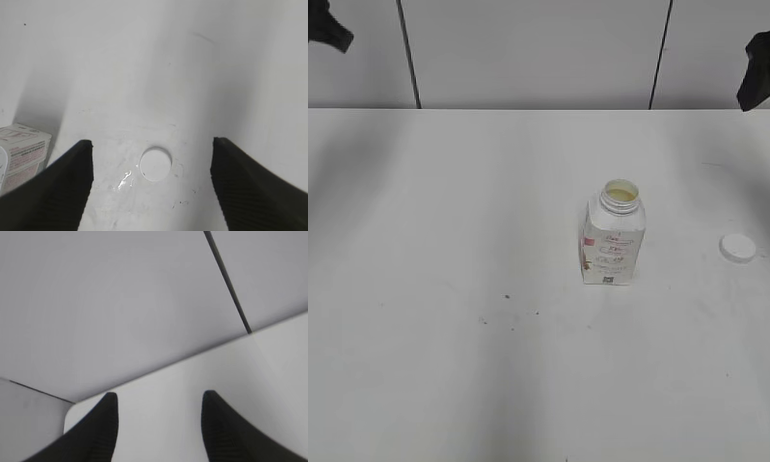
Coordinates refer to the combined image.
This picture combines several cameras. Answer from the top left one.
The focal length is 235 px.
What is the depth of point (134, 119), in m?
0.296
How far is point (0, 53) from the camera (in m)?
0.303
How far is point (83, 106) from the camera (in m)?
0.299
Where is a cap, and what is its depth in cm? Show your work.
Position in the image: (156, 164)
Opposite edges: (150, 180), (161, 146)
Apparent size = sqrt((161 - 150)^2 + (180 - 146)^2) = 36 px
Physical size ≈ 4.4 cm
Distance from the camera = focal length * physical size / apparent size = 235 * 4.4 / 36 = 28.7 cm
